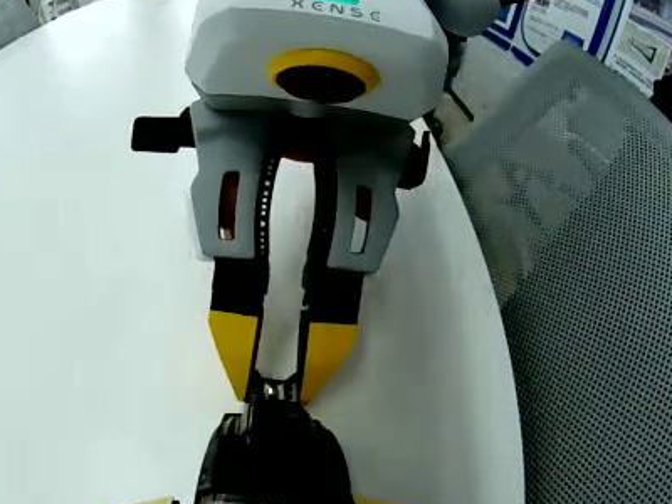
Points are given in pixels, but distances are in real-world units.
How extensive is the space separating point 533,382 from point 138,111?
450 mm

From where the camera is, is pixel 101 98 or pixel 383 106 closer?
pixel 383 106

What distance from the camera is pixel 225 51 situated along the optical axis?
0.07 m

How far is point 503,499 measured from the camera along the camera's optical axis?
0.15m

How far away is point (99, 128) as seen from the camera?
30.6cm

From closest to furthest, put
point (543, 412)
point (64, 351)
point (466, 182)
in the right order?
point (64, 351) → point (543, 412) → point (466, 182)

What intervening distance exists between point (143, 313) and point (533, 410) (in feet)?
0.88

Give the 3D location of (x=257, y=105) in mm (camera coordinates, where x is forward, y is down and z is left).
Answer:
(127, -57, 27)

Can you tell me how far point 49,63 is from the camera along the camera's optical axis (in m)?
0.48

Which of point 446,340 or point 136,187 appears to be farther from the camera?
point 136,187

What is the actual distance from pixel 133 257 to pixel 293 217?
113 millimetres

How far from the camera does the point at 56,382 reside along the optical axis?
14.3cm

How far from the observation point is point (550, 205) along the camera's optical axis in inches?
10.41

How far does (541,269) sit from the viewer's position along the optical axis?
256mm

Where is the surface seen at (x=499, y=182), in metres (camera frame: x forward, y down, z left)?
(0.318, -0.073, -0.159)

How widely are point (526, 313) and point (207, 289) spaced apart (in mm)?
237

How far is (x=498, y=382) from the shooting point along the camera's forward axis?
0.663 ft

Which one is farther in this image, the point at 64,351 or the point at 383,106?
the point at 64,351

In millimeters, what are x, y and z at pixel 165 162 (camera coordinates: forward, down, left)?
(276, -83, 140)

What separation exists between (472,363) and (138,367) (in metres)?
0.20

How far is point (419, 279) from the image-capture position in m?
0.24

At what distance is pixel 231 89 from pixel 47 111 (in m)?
0.44

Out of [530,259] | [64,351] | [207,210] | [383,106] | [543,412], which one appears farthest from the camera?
[530,259]
